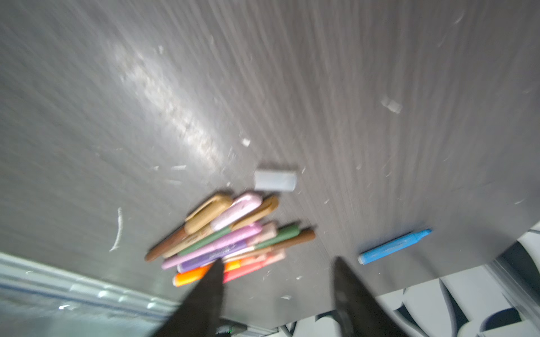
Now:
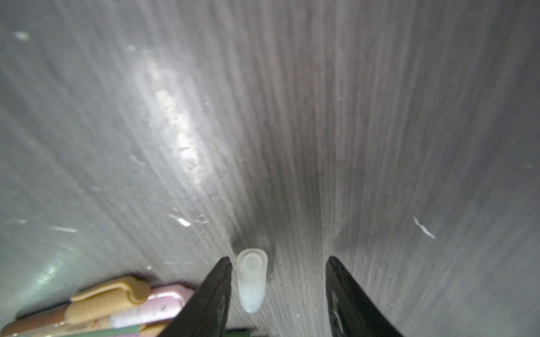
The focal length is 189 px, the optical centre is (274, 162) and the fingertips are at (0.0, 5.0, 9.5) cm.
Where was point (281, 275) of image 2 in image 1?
[308, 169]
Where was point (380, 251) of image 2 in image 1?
[367, 133]
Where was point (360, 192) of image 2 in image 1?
[344, 91]
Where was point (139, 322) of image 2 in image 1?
[229, 222]
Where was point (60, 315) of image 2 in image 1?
[182, 231]
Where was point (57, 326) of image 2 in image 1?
[180, 240]
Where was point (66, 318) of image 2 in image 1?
[187, 230]
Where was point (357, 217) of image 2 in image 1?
[346, 110]
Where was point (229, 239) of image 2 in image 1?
[274, 147]
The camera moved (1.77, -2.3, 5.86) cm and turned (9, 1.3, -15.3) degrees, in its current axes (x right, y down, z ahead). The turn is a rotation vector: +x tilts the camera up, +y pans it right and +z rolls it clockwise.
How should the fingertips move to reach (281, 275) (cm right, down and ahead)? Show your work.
Same point in image 1: (308, 169)
Lens distortion: small, but non-square pixels can throw off triangulation
Estimated depth ≈ 11.3 cm
Right of the camera ≈ 0.4 cm
Down from the camera ≈ 6.4 cm
Offset = (right, down, depth) - fingertips = (0.4, 6.4, 11.3) - (0.0, 5.0, 9.5) = (0.4, 1.4, 1.8) cm
Is that point where the fingertips would close? no
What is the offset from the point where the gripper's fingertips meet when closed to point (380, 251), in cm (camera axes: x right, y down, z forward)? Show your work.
Same point in image 1: (367, 133)
Lens distortion: small, but non-square pixels can throw off triangulation
Estimated depth ≈ 10.2 cm
Right of the camera ≈ 5.7 cm
Down from the camera ≈ 4.6 cm
Offset = (right, down, depth) - fingertips = (5.7, 4.6, 10.2) - (0.0, 5.0, 9.5) = (5.7, -0.4, 0.7) cm
Is that point where the fingertips would close? no
